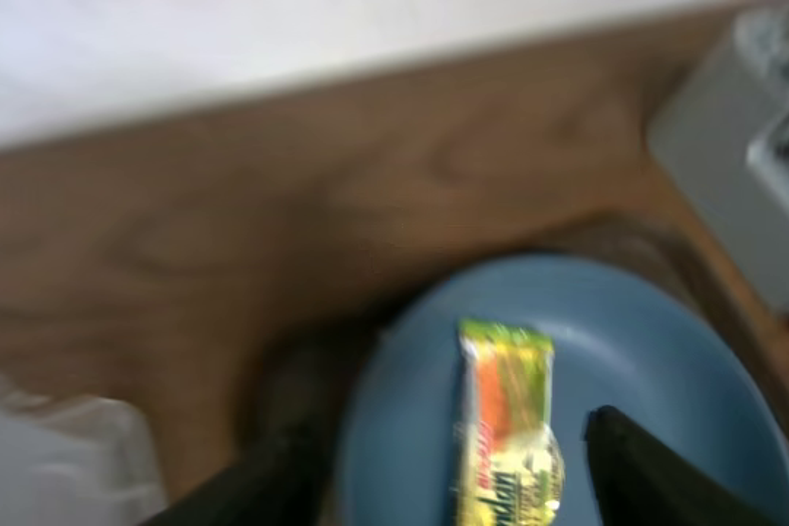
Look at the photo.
left or right from the gripper to the yellow-green-orange wrapper: Right
range to the plate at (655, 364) from gripper tips: 8.0 inches
the yellow-green-orange wrapper forward offset from the jaw tips along the approach axis: 4.5 inches
